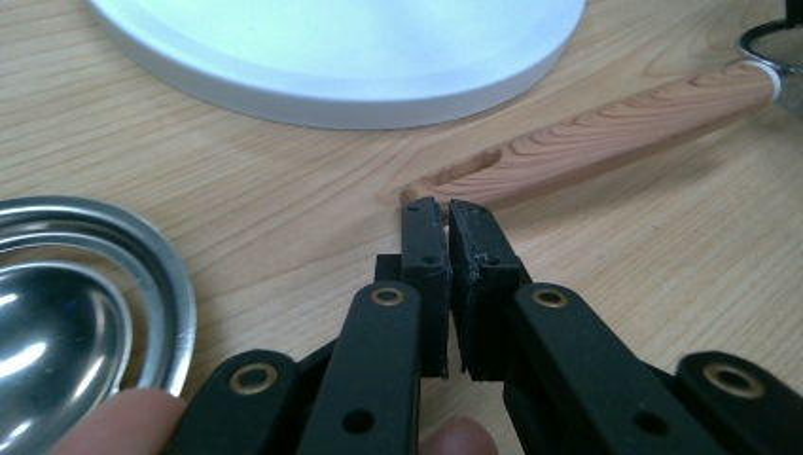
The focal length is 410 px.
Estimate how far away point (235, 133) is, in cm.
12.5
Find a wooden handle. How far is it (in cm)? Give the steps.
Location: (578, 146)
Edges: (579, 113), (600, 170)
Size in the image = √((600 - 579)² + (170 - 113)²) = 61 px
True size ≈ 1.7 cm
Depth = focal length · true size / size in the image = 410 · 1.7 / 61 = 11.4 cm
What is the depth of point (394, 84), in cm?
12.8
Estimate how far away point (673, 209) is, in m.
0.13
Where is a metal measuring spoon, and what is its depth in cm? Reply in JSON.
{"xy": [65, 319], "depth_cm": 8.5}
